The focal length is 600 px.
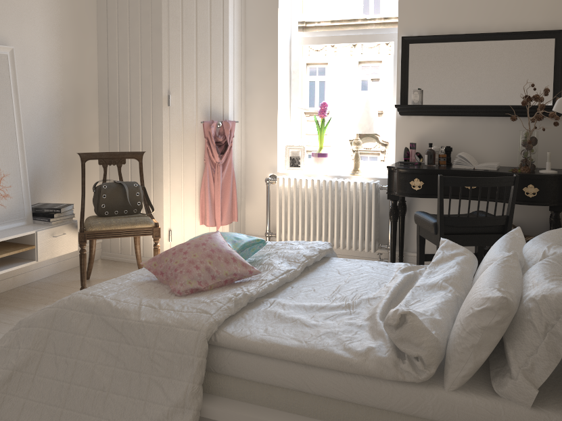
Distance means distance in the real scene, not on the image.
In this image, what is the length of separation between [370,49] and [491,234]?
1.89m

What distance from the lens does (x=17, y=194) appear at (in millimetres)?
3826

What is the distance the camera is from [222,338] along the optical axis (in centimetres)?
201

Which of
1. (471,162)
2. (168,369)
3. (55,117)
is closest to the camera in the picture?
(168,369)

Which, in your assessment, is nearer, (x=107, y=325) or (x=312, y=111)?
(x=107, y=325)

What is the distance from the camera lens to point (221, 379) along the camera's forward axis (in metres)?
2.03

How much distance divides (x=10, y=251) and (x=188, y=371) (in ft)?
6.98

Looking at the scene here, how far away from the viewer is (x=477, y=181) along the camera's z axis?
10.7 ft

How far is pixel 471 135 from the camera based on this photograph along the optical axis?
4166 millimetres

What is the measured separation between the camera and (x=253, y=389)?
78.0 inches

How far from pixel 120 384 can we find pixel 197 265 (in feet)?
1.70

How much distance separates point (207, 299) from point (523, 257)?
1.21 m

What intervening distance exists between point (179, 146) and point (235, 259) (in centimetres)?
222

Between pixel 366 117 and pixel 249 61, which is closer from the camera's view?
pixel 366 117

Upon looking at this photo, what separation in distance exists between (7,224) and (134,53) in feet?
5.12

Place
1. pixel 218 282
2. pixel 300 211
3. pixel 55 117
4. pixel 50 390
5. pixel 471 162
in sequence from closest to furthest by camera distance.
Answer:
pixel 50 390 → pixel 218 282 → pixel 471 162 → pixel 55 117 → pixel 300 211

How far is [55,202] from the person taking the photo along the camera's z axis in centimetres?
431

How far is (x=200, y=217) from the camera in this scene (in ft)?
15.0

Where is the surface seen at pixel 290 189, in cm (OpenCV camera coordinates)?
(7, -16, 461)

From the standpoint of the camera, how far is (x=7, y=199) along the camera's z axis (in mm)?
3758

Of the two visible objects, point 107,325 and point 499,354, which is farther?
point 107,325

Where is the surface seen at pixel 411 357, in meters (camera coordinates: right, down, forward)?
(0.38, 0.43, 1.81)

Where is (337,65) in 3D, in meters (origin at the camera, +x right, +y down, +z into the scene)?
(0.45, -1.16, 4.72)
